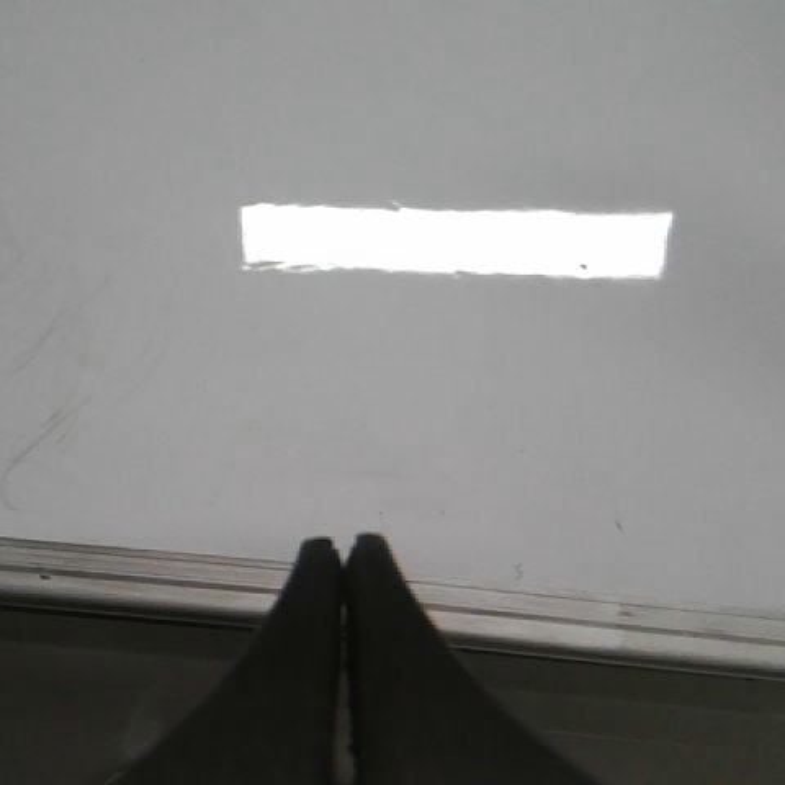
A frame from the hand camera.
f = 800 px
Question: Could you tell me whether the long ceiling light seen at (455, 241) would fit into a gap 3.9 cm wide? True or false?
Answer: True.

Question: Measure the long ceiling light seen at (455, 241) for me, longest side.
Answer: 16.3 cm.

